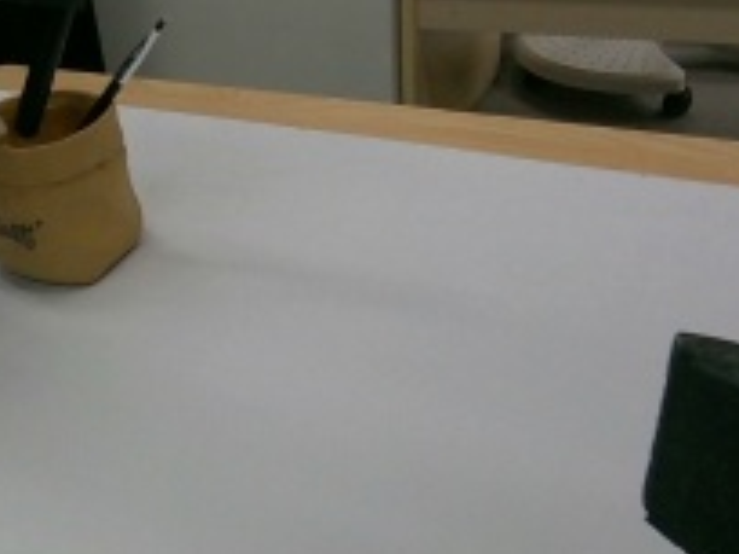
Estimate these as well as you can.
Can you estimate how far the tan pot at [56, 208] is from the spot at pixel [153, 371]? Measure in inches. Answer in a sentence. The real-world distance between the spot at pixel [153, 371] and the tan pot at [56, 208] is approximately 3.8 inches.
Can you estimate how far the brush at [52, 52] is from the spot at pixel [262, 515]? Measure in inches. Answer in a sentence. The real-world distance between the spot at pixel [262, 515] and the brush at [52, 52] is approximately 8.9 inches.
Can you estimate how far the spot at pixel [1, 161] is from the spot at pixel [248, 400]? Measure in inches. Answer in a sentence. The real-world distance between the spot at pixel [248, 400] and the spot at pixel [1, 161] is approximately 6.3 inches.
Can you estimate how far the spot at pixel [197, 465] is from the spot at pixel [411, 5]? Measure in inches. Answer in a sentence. The real-world distance between the spot at pixel [411, 5] and the spot at pixel [197, 465] is approximately 55.9 inches.
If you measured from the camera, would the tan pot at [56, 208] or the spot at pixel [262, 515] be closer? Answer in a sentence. Of the tan pot at [56, 208] and the spot at pixel [262, 515], the camera is closer to the spot at pixel [262, 515].
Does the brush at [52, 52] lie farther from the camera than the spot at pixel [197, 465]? Yes
